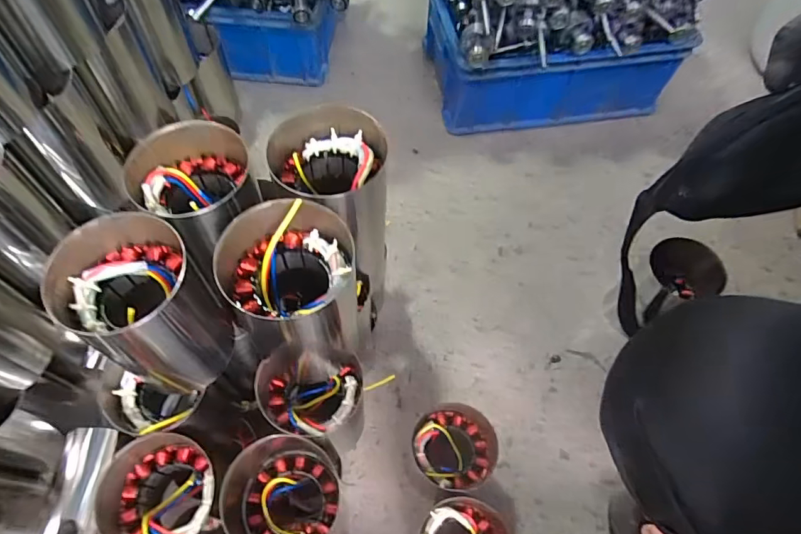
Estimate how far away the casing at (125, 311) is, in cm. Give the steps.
Opposite edges: (56, 245), (231, 358)
True size ≈ 16.1 cm
Size in pixels = sqrt((231 - 56)^2 + (358 - 245)^2) = 208 px
Focal length ≈ 470 px
Depth = focal length * true size / size in pixels = 470 * 16.1 / 208 = 36.4 cm
